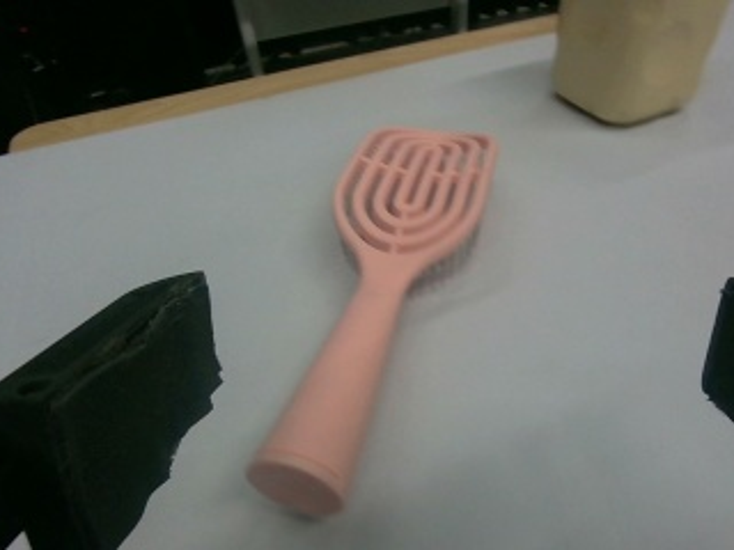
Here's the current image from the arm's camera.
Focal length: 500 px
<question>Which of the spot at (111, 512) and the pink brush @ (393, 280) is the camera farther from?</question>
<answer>the pink brush @ (393, 280)</answer>
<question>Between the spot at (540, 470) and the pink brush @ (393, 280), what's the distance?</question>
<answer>0.093 meters</answer>
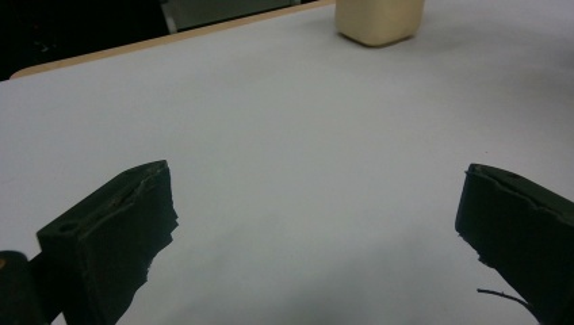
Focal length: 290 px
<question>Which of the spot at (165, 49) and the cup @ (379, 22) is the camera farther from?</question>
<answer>the spot at (165, 49)</answer>
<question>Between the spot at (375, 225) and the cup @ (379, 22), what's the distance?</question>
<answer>0.246 meters</answer>
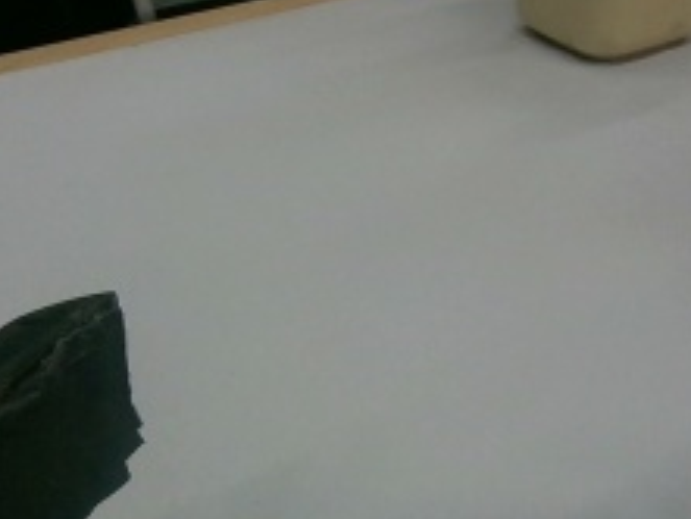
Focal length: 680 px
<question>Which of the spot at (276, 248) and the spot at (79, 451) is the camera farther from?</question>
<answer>the spot at (276, 248)</answer>
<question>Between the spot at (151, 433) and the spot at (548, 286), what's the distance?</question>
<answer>0.129 meters</answer>
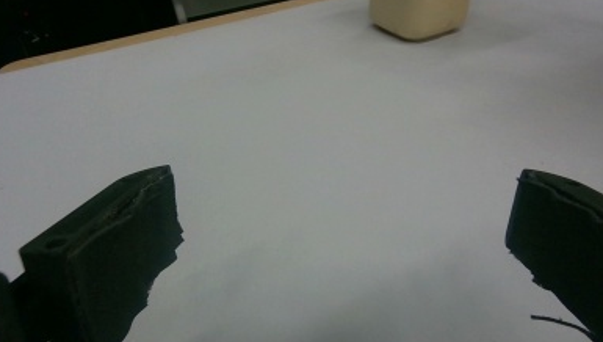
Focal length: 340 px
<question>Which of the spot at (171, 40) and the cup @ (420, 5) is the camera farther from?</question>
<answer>the spot at (171, 40)</answer>
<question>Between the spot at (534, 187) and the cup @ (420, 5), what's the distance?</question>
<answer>0.288 meters</answer>
